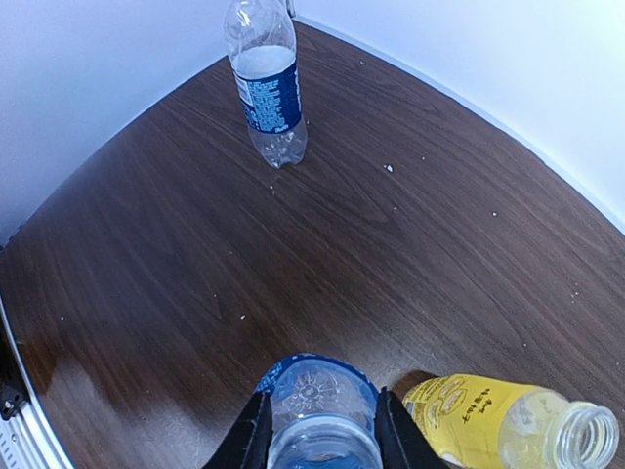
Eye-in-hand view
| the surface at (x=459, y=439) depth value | 14.9 centimeters. |
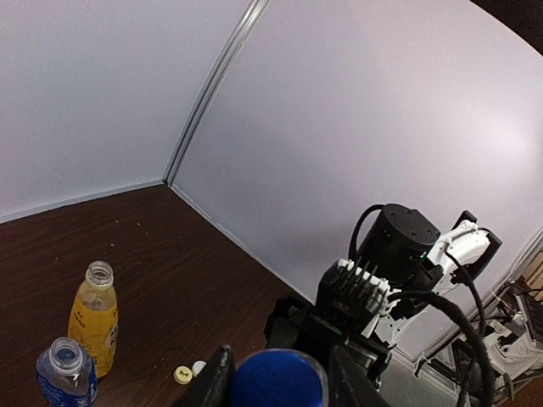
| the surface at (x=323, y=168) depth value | 74.1 centimeters. |
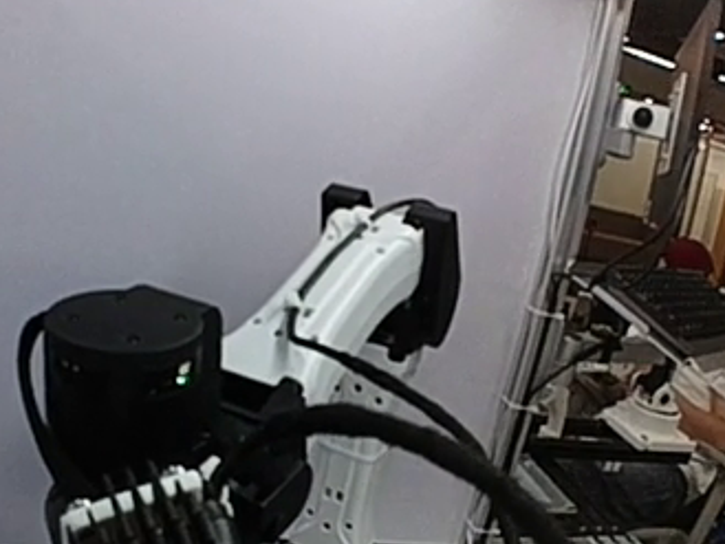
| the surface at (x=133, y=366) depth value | 22.6 centimeters. |
